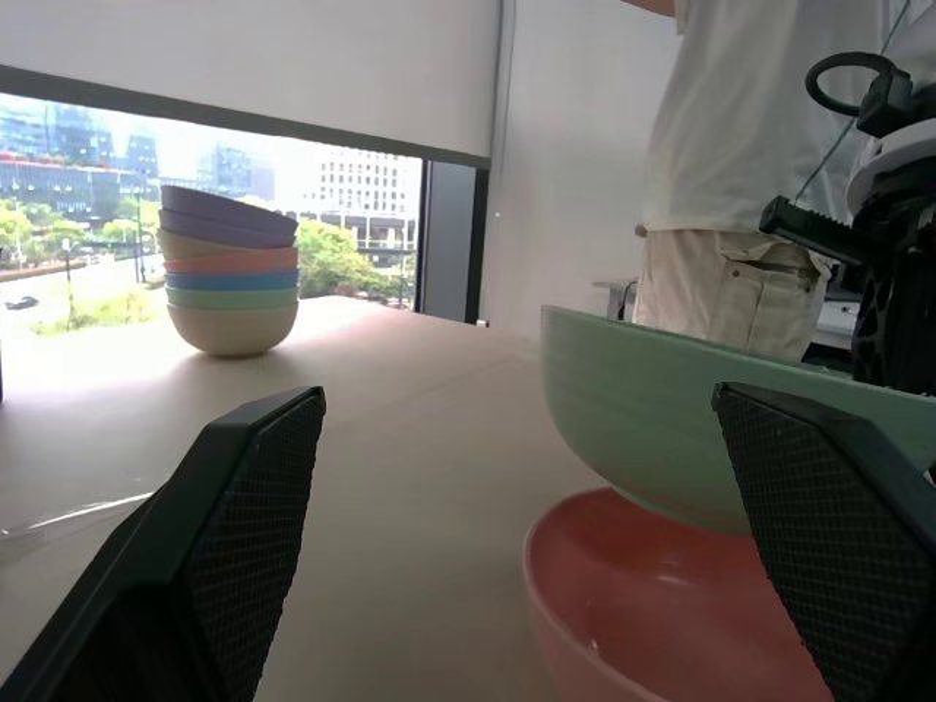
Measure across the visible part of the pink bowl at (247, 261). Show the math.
True size ≈ 12.4 cm
Edge pixels: (167, 270), (297, 257)
Apparent size = sqrt((297 - 167)^2 + (270 - 257)^2) = 131 px
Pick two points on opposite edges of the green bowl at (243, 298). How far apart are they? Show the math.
True size ≈ 12.3 cm
Edge pixels: (168, 298), (296, 298)
Apparent size = 296 - 168 = 128 px
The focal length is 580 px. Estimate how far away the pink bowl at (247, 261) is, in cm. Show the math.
Distance = focal length * true size / apparent size = 580 * 12.4 / 131 = 54.9 cm
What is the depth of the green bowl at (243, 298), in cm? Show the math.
Distance = focal length * true size / apparent size = 580 * 12.3 / 128 = 55.7 cm
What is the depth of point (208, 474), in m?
0.068
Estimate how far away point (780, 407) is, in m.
0.084
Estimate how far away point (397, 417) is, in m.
0.469
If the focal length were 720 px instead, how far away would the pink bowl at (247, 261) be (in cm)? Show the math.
Distance = focal length * true size / apparent size = 720 * 12.4 / 131 = 68.2 cm
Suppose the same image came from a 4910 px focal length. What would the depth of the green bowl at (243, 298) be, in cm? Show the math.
Distance = focal length * true size / apparent size = 4910 * 12.3 / 128 = 471.8 cm
